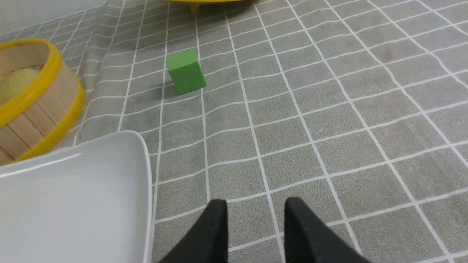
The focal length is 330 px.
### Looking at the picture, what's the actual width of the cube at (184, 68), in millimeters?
36 millimeters

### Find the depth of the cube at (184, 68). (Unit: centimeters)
37.7 centimeters

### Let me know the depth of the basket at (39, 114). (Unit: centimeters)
36.3 centimeters

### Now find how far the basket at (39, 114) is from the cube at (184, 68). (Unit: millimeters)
165 millimeters

